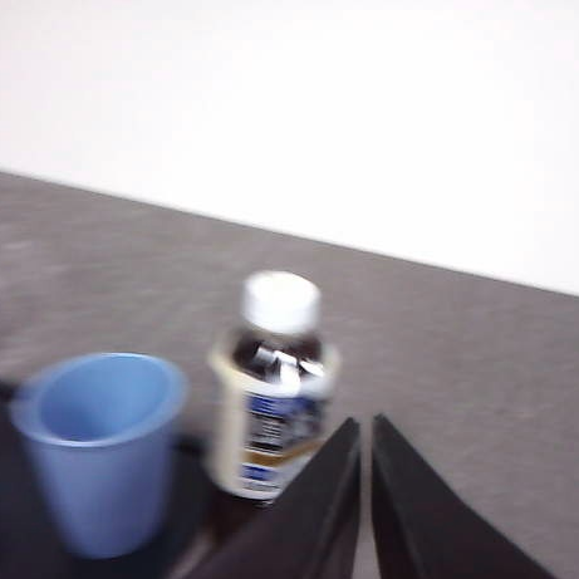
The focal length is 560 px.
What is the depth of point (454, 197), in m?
0.74
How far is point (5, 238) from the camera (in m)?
0.68
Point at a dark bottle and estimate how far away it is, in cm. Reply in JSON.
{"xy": [276, 384], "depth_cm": 26.4}
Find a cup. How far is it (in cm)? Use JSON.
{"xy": [102, 446], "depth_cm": 29.6}
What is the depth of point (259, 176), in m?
0.78
